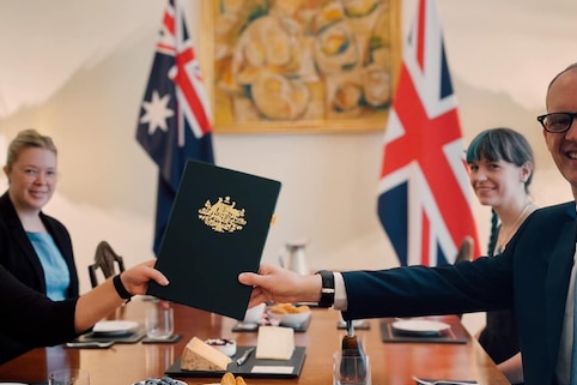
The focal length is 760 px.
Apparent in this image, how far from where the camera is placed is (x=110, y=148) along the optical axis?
5527mm

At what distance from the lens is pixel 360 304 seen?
219 centimetres

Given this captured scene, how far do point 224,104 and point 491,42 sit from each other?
6.04 ft

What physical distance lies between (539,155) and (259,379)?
3599mm

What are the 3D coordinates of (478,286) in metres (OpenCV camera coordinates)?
(0.56, 0.28, 2.26)

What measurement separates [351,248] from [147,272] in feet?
11.1

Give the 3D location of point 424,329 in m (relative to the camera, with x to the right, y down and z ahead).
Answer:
(0.51, 0.51, 2.85)

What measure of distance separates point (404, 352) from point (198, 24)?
11.5ft

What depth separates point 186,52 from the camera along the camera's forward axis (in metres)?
5.14

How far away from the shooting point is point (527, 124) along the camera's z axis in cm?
519

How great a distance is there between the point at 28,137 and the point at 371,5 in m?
2.63

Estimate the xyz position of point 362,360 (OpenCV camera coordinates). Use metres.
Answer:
(0.18, 0.42, 1.90)

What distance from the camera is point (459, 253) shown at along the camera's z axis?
14.3 ft

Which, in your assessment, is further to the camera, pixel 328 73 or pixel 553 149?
pixel 328 73

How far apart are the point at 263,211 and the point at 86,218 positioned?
3.91 meters

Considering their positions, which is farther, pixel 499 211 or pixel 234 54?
pixel 234 54

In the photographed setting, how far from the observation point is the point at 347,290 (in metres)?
2.18

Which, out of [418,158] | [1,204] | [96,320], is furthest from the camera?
[418,158]

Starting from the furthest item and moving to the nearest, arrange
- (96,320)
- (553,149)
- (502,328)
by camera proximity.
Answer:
(502,328) → (96,320) → (553,149)

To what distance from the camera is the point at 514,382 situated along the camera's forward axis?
8.67 feet

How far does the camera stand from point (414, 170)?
15.8 ft

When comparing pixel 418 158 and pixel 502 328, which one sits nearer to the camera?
pixel 502 328

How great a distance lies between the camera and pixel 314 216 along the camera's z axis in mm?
5341
